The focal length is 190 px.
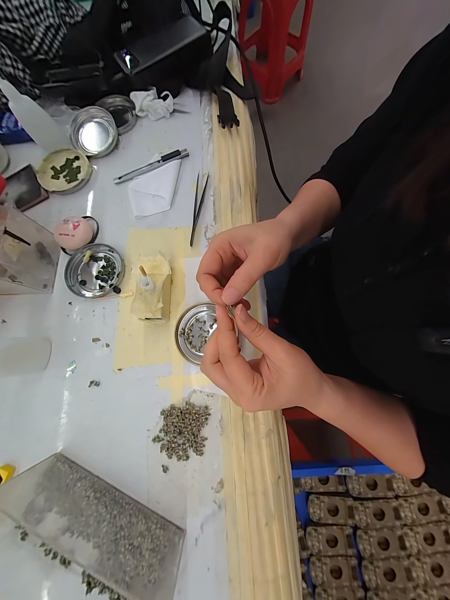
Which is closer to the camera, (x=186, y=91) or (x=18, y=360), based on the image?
(x=18, y=360)

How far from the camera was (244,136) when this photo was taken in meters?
0.321

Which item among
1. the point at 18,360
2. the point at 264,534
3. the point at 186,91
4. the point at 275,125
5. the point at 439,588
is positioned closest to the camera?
the point at 264,534

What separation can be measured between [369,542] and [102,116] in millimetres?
973

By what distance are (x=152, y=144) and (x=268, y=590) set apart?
0.587 m

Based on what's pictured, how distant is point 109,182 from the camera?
30.7 cm

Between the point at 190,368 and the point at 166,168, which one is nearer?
the point at 190,368

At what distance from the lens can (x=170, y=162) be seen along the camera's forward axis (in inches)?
12.10

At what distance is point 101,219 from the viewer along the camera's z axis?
0.297 m

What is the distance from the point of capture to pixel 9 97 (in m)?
0.261

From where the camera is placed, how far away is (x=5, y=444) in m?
0.234

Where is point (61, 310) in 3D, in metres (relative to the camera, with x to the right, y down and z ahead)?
(-0.224, 0.014, 0.266)

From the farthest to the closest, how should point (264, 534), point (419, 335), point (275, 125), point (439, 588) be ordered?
point (275, 125), point (439, 588), point (264, 534), point (419, 335)

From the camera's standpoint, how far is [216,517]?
0.212 metres

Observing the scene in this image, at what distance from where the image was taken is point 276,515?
0.207m

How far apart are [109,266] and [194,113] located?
0.304m

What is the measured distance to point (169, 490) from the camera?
0.719 feet

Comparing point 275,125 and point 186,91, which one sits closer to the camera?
point 186,91

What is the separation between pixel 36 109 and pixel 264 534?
0.617m

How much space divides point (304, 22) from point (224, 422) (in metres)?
2.177

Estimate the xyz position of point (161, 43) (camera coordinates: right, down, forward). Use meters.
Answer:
(-0.105, -0.427, 0.322)

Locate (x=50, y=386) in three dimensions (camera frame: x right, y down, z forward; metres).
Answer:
(-0.223, 0.111, 0.248)

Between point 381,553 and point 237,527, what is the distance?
1.565 feet
